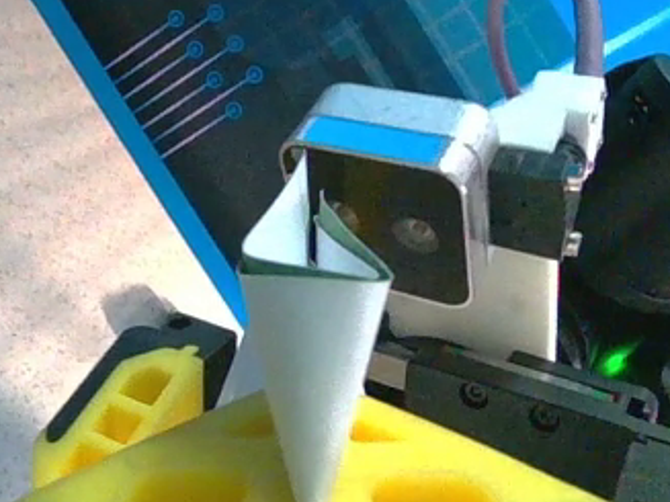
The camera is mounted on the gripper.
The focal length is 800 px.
**Question:** Find the gripper displacement, left-right and up-down in the camera view, that aligns it with the envelope at pixel [320, 363]. [centimeters]
**Answer:** right 0.1 centimeters, up 2.8 centimeters

